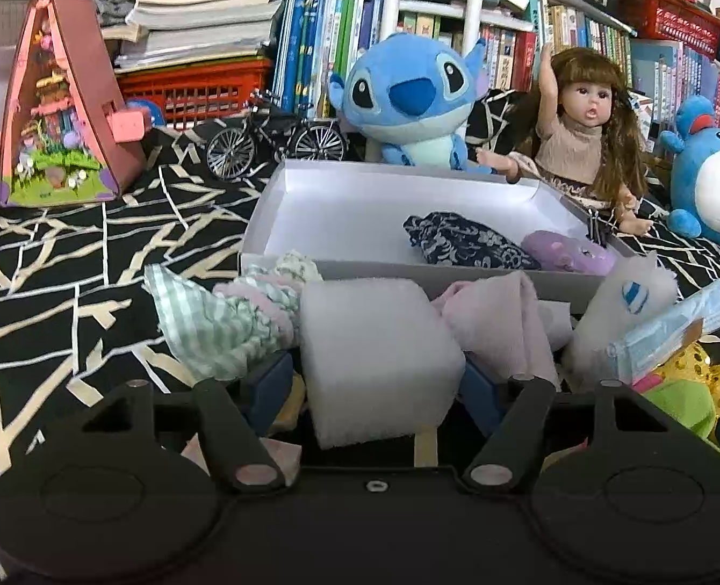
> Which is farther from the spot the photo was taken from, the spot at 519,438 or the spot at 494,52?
the spot at 494,52
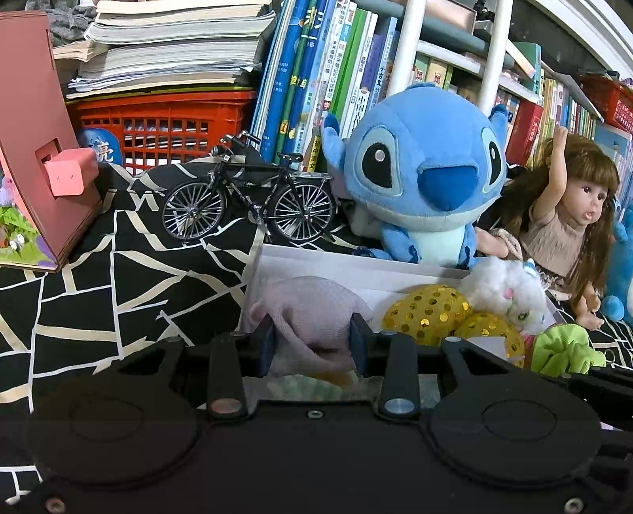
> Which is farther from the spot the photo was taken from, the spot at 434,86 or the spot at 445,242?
the spot at 445,242
